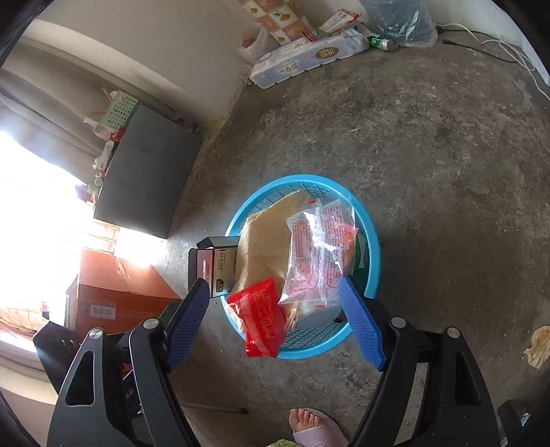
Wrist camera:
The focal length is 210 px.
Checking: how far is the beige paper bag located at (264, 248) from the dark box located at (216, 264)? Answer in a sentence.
The 3D distance between the beige paper bag located at (264, 248) and the dark box located at (216, 264) comes to 75 millimeters.
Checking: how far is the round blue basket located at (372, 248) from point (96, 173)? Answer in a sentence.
The 3D distance between the round blue basket located at (372, 248) and point (96, 173) comes to 1140 millimeters.
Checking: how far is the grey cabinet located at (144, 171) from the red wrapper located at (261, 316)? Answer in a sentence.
The 3D distance between the grey cabinet located at (144, 171) and the red wrapper located at (261, 316) comes to 890 millimeters.
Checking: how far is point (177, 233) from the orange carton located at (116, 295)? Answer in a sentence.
The 3D distance between point (177, 233) and the orange carton located at (116, 295) comes to 423 millimeters.
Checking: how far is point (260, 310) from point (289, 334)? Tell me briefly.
The 3D distance between point (260, 310) and point (289, 334) comes to 59 millimeters.
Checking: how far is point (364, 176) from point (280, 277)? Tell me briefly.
The 3D distance between point (364, 176) and point (280, 277) comes to 340 millimeters.
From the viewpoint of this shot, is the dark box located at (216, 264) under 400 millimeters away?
Yes
